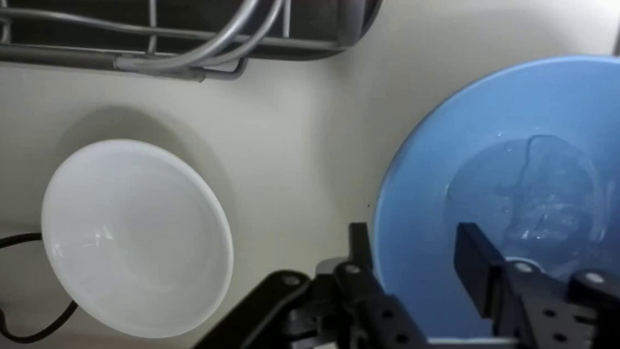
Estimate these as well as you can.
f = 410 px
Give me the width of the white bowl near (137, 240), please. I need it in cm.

13.9 cm

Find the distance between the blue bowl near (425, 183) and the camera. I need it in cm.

21.9 cm

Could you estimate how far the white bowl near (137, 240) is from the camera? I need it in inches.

11.8 in

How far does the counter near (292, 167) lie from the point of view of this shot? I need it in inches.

10.7 in

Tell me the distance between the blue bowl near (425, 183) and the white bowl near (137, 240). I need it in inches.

8.4 in

